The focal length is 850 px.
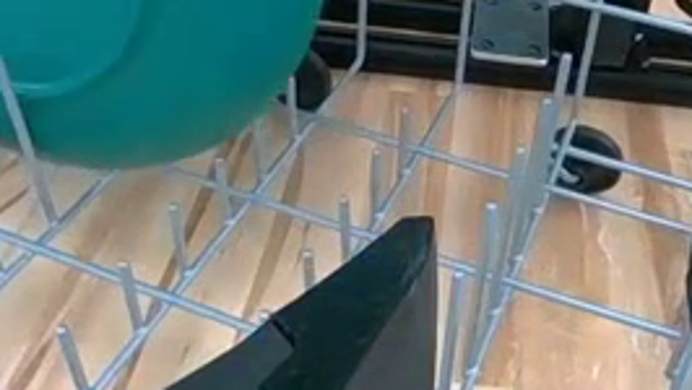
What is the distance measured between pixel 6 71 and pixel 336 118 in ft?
0.791

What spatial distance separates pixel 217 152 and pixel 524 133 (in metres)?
0.182

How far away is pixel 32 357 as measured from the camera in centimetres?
40.2

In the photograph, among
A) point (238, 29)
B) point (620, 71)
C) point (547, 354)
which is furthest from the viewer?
point (620, 71)

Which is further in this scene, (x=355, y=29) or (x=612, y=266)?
(x=355, y=29)

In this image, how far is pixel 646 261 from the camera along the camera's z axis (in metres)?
0.432

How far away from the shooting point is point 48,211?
406 millimetres

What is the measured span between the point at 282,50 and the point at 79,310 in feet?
0.638

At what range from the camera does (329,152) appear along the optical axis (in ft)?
1.635

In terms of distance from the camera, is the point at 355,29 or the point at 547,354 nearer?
the point at 547,354

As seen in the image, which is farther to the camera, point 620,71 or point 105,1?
point 620,71

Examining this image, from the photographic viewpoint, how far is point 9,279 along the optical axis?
16.82 inches

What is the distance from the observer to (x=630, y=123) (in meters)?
0.514

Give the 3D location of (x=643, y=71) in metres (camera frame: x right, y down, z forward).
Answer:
(0.194, -0.080, 0.526)

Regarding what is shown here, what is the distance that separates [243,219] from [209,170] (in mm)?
42

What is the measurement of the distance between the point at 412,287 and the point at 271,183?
39.5 cm

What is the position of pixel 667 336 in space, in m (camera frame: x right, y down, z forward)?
(0.155, 0.069, 0.396)

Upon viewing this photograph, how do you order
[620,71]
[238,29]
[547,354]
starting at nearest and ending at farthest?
[238,29], [547,354], [620,71]

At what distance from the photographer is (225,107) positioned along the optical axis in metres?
0.300

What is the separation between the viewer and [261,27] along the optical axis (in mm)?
277

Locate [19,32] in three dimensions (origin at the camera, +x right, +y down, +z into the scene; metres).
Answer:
(-0.109, -0.056, 0.297)

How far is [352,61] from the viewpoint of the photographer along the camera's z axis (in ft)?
1.820
